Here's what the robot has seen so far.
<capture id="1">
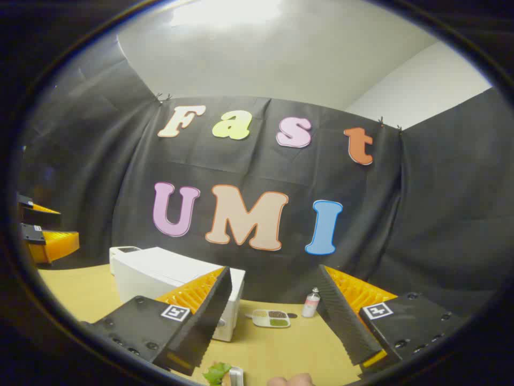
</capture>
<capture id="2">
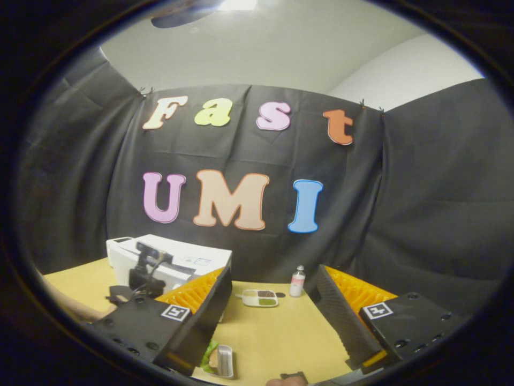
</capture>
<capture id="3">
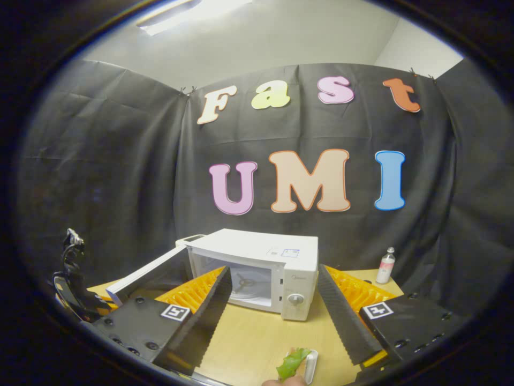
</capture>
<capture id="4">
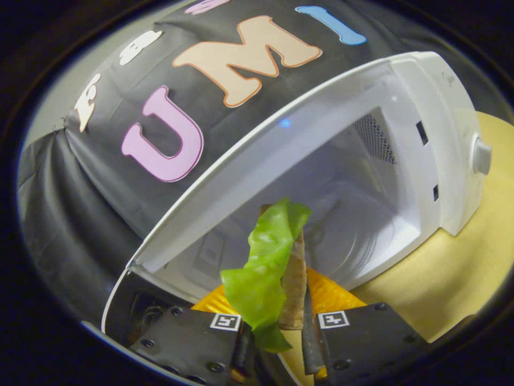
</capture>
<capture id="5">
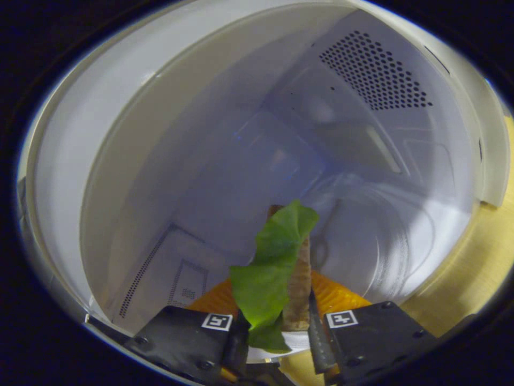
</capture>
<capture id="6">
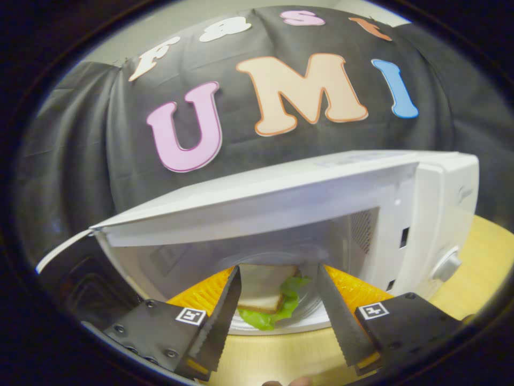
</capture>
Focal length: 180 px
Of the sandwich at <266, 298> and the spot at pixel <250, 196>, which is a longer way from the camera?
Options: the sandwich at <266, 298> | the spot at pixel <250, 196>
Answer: the sandwich at <266, 298>
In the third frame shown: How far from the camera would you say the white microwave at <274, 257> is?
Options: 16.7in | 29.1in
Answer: 16.7in
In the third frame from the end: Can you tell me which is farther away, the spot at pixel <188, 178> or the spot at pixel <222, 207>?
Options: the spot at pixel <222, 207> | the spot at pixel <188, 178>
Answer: the spot at pixel <188, 178>
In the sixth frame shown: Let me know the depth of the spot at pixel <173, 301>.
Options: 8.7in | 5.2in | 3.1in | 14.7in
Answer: 3.1in
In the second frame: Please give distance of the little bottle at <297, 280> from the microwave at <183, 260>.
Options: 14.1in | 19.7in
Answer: 19.7in
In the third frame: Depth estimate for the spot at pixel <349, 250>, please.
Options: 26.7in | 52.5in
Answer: 26.7in
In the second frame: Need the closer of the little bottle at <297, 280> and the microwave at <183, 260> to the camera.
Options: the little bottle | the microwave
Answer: the microwave
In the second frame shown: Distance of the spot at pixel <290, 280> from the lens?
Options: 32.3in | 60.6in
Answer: 32.3in
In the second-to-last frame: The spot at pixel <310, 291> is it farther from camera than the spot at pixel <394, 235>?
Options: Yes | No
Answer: No
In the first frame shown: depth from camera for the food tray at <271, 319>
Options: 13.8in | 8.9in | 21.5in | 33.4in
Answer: 21.5in
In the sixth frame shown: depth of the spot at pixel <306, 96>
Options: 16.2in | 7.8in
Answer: 16.2in
